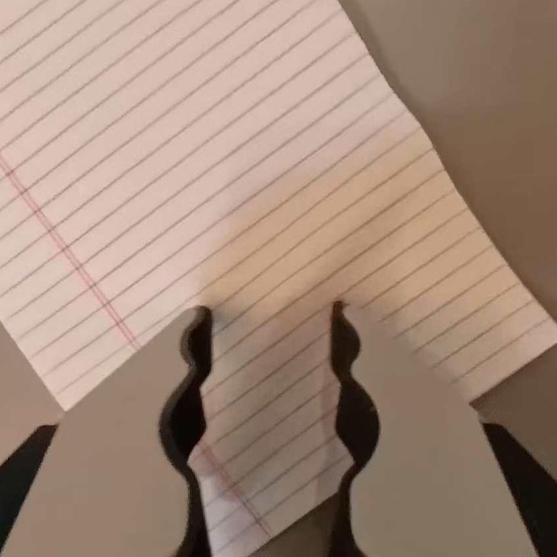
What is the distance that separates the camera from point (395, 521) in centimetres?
7.1

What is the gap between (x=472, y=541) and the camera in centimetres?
6.8

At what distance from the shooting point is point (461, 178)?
161 millimetres

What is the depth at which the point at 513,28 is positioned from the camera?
0.548ft
